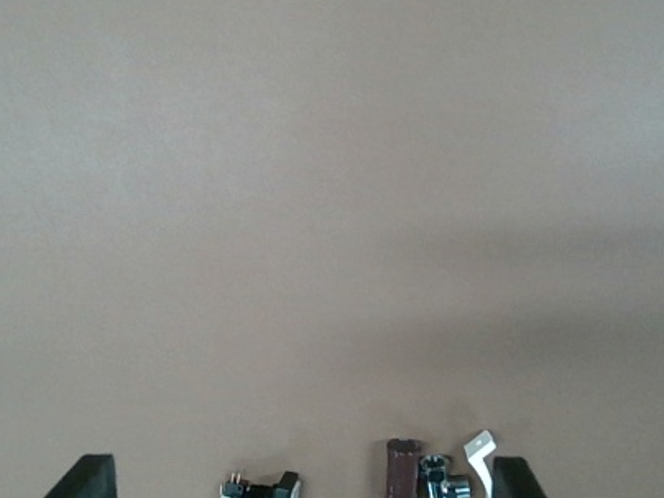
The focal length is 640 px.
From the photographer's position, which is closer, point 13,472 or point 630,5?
point 630,5

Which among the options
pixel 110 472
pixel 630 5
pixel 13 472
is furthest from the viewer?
pixel 13 472

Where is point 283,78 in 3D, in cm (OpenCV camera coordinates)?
(-3.8, -13.6, 50.9)

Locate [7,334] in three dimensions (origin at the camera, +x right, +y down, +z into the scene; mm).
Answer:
(-268, 71, 529)

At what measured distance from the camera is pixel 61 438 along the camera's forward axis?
538 millimetres

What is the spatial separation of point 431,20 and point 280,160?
16.4 cm

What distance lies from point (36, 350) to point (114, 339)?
65 millimetres

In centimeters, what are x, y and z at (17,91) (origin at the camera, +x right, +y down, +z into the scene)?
(-25.0, -12.5, 50.8)

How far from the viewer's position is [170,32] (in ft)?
1.655

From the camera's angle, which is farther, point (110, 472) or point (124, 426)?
point (124, 426)

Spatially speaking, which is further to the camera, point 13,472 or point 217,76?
point 13,472

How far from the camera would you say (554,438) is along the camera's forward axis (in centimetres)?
54.2

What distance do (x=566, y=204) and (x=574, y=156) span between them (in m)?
0.039

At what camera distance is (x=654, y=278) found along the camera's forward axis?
20.83 inches

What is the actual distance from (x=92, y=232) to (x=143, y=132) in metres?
0.092

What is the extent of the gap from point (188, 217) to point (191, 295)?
0.209 feet

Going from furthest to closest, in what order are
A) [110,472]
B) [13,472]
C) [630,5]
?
[13,472] → [630,5] → [110,472]

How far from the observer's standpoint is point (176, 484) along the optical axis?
54.3cm

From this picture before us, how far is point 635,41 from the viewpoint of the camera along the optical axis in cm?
50.9

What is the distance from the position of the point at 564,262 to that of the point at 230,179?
0.284 metres

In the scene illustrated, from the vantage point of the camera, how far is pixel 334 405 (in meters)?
0.538

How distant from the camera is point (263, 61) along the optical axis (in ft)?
1.665

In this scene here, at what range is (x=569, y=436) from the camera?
0.542m
